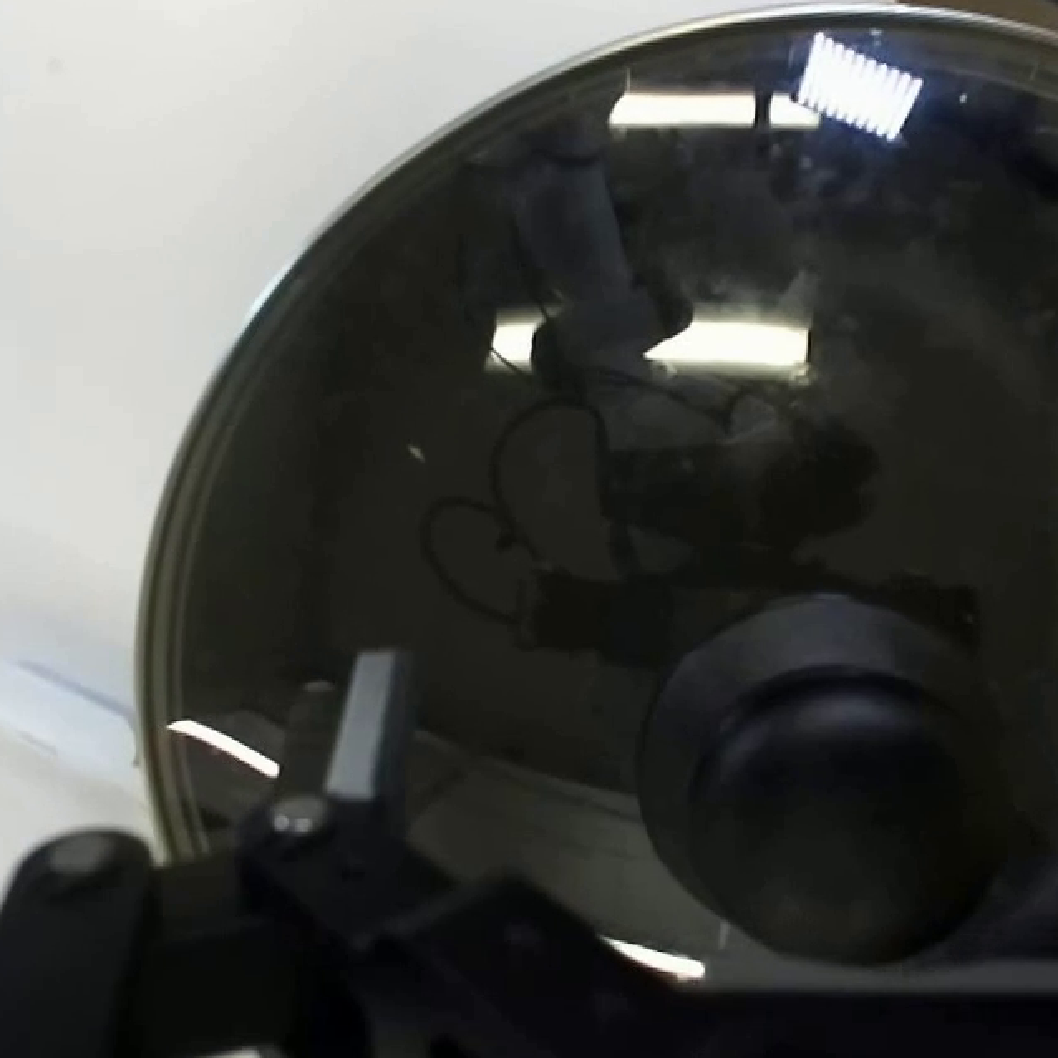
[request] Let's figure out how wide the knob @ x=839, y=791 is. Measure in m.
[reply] My estimate is 0.05 meters.
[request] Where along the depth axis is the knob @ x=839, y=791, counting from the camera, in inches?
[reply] 7 inches or so.
